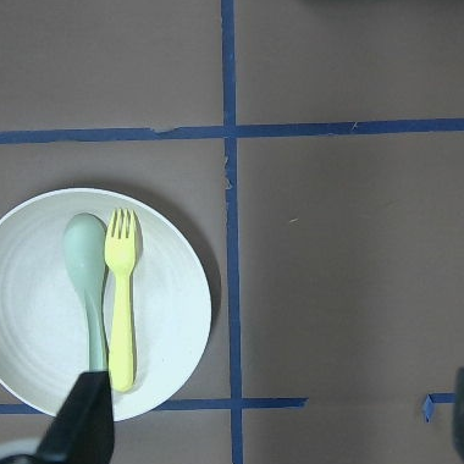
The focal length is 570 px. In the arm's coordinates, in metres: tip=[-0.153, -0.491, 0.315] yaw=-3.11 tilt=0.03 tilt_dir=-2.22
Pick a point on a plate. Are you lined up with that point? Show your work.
Plate: at (26, 315)
Spot straight below the gripper: (257, 221)
Gap right in the image ≈ -0.199 m
Gap up in the image ≈ -0.077 m
Image right, in the arm's axes = (cos(yaw), sin(yaw)) = (cos(-3.11), sin(-3.11)) = (-1.000, -0.032)
Image up, in the arm's axes = (-sin(yaw), cos(yaw)) = (0.032, -1.000)
Move = gap right * image right + gap up * image up = -0.199 * (-1.000, -0.032) + (-0.077) * (0.032, -1.000) = (0.197, 0.083) m
Target = tip + move = (-0.153, -0.491) + (0.197, 0.083) = (0.044, -0.408) m
Distance to move = sqrt(0.197^2 + 0.083^2) = 0.214 m
Lined up (within 0.02 m)? 0.214 >= 0.02, so no
